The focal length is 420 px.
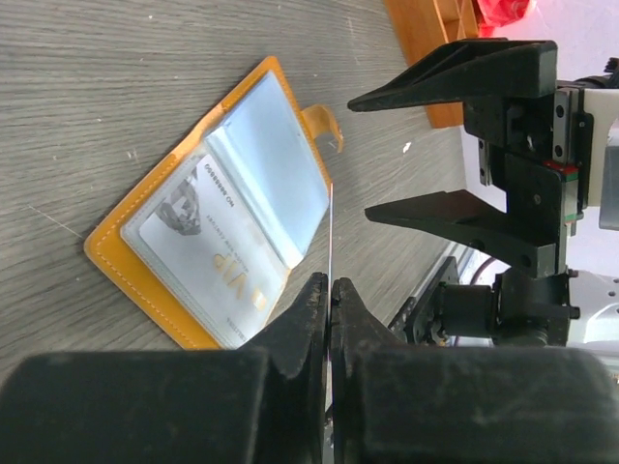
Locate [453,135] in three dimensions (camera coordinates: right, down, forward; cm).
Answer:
(22.6, -15.1, 64.3)

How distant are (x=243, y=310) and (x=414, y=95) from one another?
0.487 feet

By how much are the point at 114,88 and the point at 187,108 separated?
3.6cm

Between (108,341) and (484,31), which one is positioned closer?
(108,341)

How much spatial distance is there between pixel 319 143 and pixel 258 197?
9.5 cm

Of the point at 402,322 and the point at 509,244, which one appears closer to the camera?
the point at 509,244

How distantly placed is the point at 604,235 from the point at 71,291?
2.505ft

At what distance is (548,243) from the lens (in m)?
0.22

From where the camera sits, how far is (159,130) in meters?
0.19

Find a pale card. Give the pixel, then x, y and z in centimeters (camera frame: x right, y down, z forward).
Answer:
(215, 253), at (-4.4, 1.0, 19.8)

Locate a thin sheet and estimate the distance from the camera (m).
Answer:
(331,226), 0.306 m

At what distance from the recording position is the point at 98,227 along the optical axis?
15.8 centimetres

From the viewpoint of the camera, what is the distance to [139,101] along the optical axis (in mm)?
179

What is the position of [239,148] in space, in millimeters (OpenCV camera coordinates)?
(-35, -42, 215)

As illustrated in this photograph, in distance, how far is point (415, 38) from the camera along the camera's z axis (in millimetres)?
438

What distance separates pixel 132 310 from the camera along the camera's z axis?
0.17 meters

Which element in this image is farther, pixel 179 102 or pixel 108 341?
pixel 179 102

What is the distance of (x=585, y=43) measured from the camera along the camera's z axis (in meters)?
0.59

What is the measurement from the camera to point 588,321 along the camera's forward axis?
1.269ft
